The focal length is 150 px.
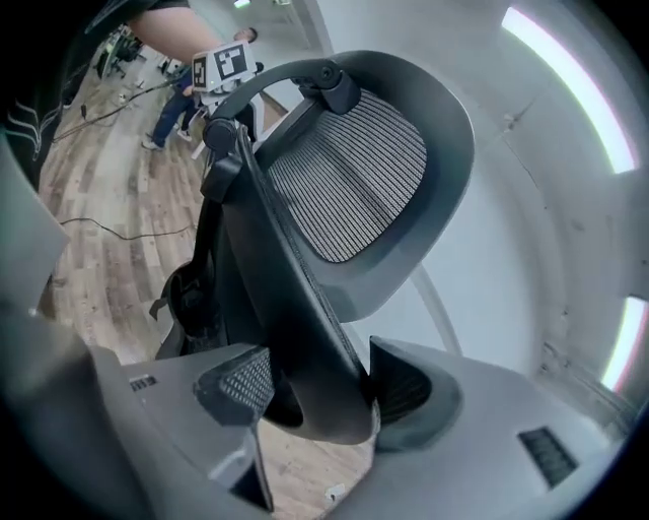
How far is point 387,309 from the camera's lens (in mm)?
1480

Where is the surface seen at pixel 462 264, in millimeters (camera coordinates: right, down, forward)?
(1387, 42, 1232)

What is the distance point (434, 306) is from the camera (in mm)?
1355

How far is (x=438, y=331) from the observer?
1.365 meters

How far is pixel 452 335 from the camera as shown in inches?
51.89

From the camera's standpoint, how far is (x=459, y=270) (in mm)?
1245

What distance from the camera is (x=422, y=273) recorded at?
1.361 m

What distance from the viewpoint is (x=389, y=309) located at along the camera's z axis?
147.5 centimetres

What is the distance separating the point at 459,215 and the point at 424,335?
1306 mm

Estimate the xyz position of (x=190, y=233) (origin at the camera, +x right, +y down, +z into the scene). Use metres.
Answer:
(-1.076, -0.218, 0.982)

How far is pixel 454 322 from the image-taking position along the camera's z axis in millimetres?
1292

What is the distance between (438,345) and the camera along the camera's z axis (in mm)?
1371

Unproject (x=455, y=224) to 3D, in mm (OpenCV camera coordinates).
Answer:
(1287, -348, 1216)

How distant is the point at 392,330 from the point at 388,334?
63 mm
